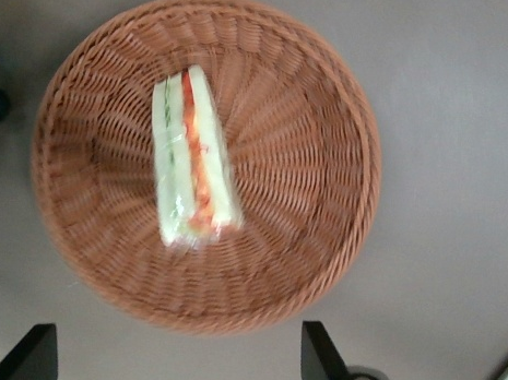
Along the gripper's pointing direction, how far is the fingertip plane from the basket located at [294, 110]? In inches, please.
Measured along the approach axis, the fingertips are short of the basket located at [294, 110] by 9.1 in.
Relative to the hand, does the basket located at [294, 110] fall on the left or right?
Compared with the jaws, the basket located at [294, 110] is off to the right.
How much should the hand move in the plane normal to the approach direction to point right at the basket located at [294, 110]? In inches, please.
Aligning the claw with the basket located at [294, 110] in the gripper's frame takes 2.5 in right and 2.3 in up.
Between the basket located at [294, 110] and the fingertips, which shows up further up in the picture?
In the picture, the basket located at [294, 110] appears further up.
